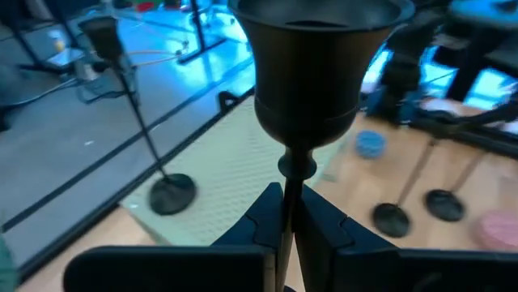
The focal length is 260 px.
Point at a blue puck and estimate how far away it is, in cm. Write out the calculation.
Pixel: (369, 146)
Edges: (355, 144), (384, 144)
Size in the image = 384 - 355 = 29 px
Actual size ≈ 6.2 cm
Distance = focal length × actual size / size in the image = 260 × 6.2 / 29 = 55.6 cm
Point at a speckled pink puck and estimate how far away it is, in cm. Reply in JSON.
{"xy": [497, 224], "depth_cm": 42.4}
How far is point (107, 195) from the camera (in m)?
1.66
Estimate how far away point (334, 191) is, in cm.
53.8
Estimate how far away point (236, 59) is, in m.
2.99
